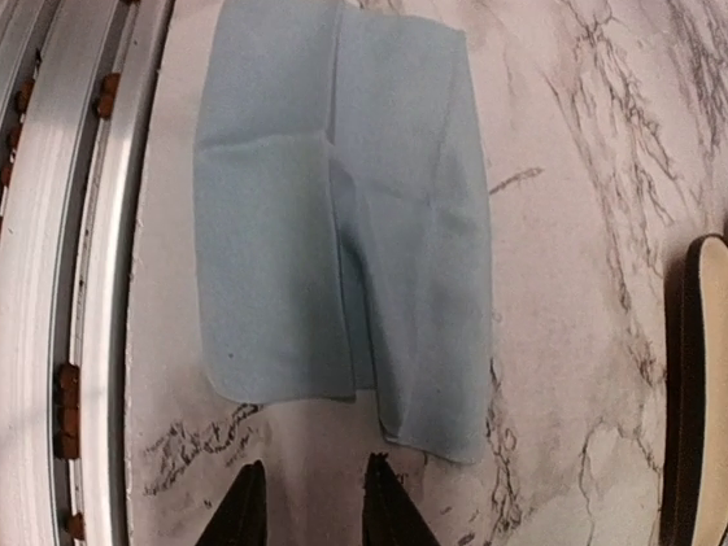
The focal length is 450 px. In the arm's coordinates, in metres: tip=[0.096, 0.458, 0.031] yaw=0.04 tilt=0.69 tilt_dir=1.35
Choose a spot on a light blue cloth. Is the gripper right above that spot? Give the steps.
Light blue cloth: pixel (341, 218)
Spot straight below the gripper: (299, 464)
Error right in the picture ≈ 0.012 m
Error up in the picture ≈ 0.069 m
Picture right, in the arm's axes = (cos(yaw), sin(yaw)) = (cos(0.04), sin(0.04)) = (0.999, 0.040)
Picture up, in the arm's axes = (-sin(yaw), cos(yaw)) = (-0.040, 0.999)
Move = error right × picture right + error up × picture up = 0.012 × (0.999, 0.040) + 0.069 × (-0.040, 0.999) = (0.009, 0.069) m
Goal = tip + move = (0.096, 0.458) + (0.009, 0.069) = (0.105, 0.527) m
Length of the move = √(0.009² + 0.069²) = 0.070 m
Lined up (within 0.02 m)? 0.070 ≥ 0.02, so no
